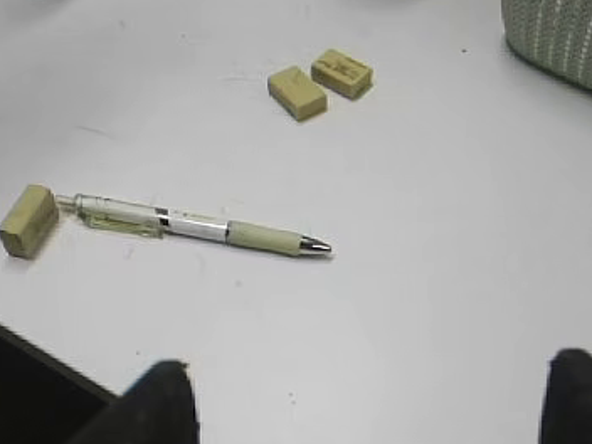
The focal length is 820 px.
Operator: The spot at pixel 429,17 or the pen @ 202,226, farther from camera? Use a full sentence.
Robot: Between the spot at pixel 429,17 and the pen @ 202,226, the more distant from the lens is the spot at pixel 429,17.
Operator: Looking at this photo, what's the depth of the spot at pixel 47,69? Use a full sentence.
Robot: From where the picture was taken, the spot at pixel 47,69 is about 52.1 centimeters away.
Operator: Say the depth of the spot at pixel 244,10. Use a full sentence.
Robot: The estimated depth of the spot at pixel 244,10 from the camera is 55.6 centimeters.
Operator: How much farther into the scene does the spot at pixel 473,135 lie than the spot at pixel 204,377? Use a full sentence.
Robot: The camera's distance to the spot at pixel 473,135 is greater than its distance to the spot at pixel 204,377 by 9.5 centimeters.
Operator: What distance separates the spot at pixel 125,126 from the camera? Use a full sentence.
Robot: The image puts the spot at pixel 125,126 at a depth of 48.9 centimeters.
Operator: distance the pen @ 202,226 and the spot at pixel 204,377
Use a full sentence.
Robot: The pen @ 202,226 and the spot at pixel 204,377 are 8.7 centimeters apart.
